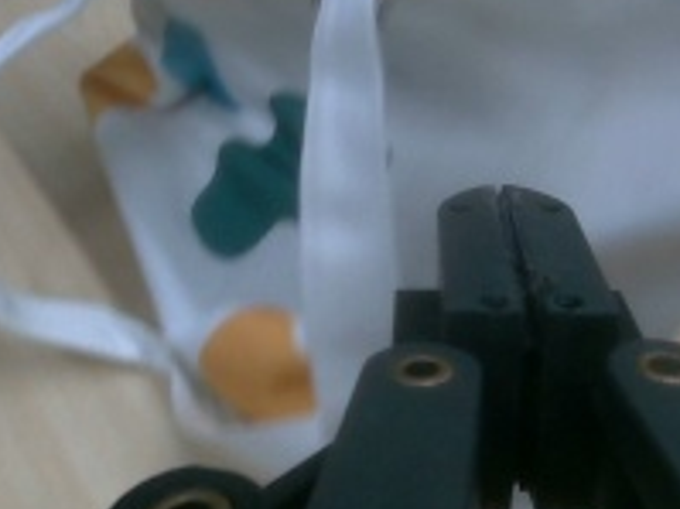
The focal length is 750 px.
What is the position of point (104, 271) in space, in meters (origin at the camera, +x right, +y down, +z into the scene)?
(-0.110, 0.007, 0.371)

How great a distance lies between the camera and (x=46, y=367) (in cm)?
33.4

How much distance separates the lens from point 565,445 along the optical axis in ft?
0.242

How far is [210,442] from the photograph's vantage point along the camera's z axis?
30.5cm

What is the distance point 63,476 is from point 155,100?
0.519ft

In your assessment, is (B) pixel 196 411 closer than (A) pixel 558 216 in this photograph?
No

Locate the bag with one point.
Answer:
[661, 42]

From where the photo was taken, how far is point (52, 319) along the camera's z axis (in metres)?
0.349

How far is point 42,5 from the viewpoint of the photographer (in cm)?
55.0

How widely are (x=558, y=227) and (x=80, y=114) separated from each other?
0.412 metres

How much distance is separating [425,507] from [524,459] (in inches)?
1.13

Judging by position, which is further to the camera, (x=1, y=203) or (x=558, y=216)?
(x=1, y=203)

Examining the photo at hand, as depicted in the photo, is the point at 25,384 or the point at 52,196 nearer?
the point at 25,384

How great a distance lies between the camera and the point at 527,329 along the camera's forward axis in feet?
0.249

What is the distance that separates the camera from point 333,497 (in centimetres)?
5.5

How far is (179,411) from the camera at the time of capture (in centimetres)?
31.3

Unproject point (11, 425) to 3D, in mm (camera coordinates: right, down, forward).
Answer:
(-128, 67, 317)
